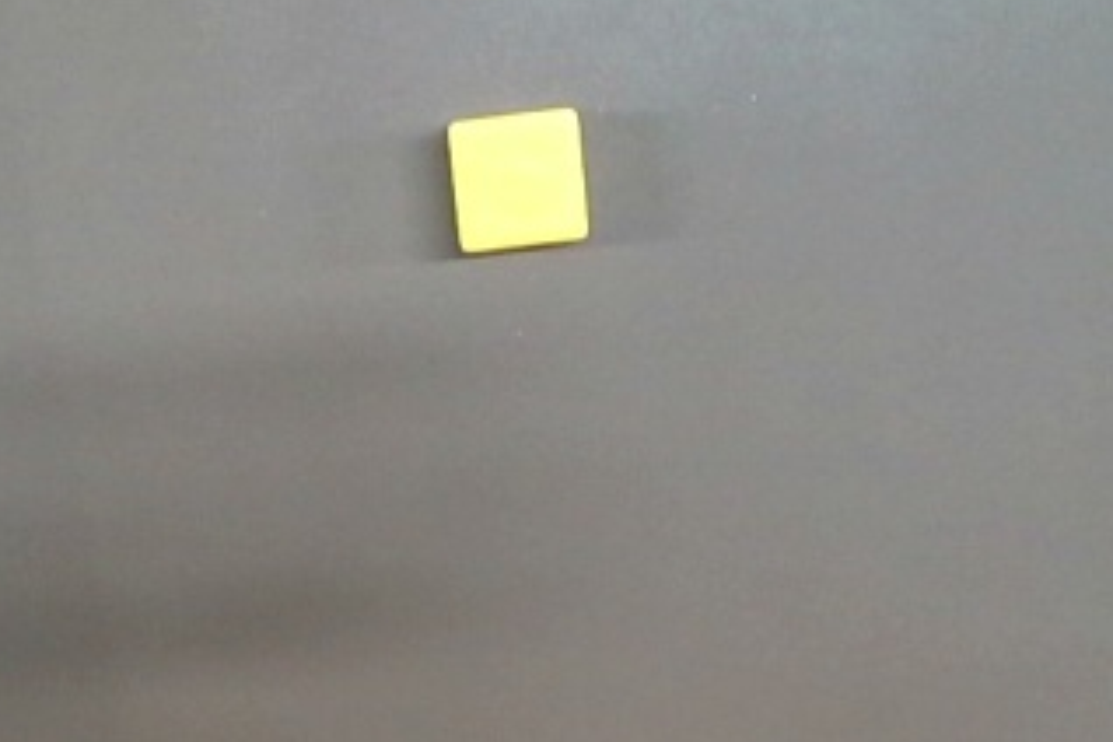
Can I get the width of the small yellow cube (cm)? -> 5
